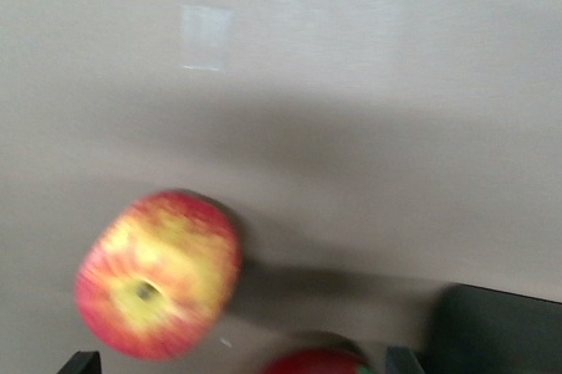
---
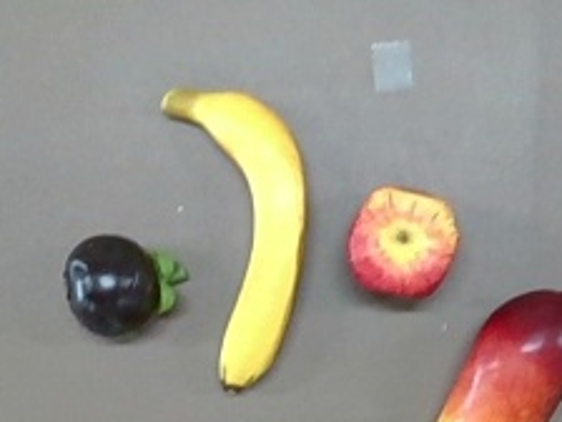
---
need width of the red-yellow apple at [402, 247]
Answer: 6.2 centimeters
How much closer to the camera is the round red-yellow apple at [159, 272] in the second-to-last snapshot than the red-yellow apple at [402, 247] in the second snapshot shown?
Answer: 36.2 centimeters
